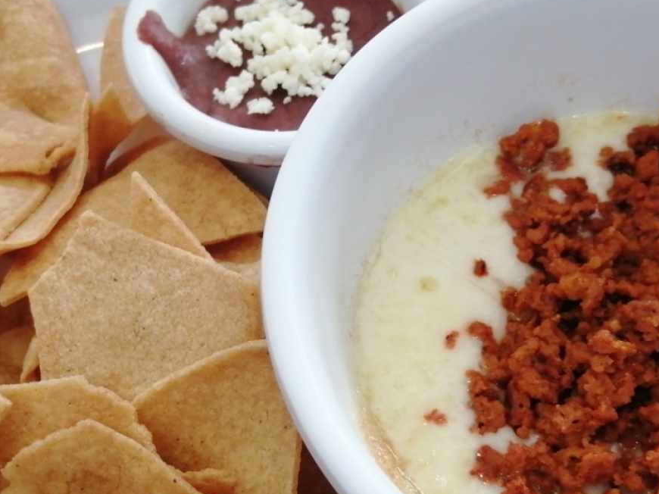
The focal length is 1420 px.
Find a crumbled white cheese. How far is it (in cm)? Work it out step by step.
Position in the image: (280, 48)
Edges: (210, 56), (350, 40)
Size in the image = sqrt((350 - 210)^2 + (56 - 40)^2) = 141 px
Real size: about 3.4 cm
Distance from the camera = focal length * real size / size in the image = 1420 * 3.4 / 141 = 34.2 cm
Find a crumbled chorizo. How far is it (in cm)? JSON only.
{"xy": [641, 344], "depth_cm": 27.0}
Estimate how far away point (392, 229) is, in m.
0.293
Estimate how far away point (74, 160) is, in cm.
34.3
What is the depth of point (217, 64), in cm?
35.2
